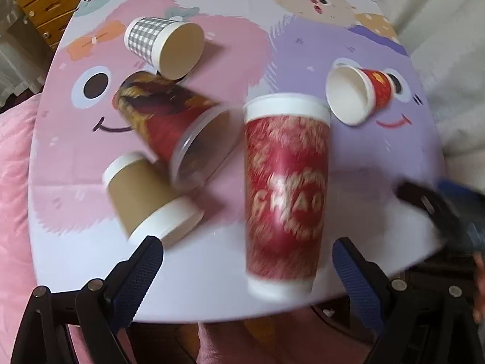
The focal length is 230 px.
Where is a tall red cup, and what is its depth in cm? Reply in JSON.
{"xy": [286, 192], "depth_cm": 17.8}
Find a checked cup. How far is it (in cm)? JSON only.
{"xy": [159, 43], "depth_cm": 19.9}
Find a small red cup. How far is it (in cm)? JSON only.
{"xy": [360, 94], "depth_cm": 23.3}
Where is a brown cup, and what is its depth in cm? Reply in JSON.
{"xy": [148, 196], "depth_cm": 17.5}
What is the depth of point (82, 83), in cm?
24.8
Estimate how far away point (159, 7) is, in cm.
28.9
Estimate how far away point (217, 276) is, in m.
0.23
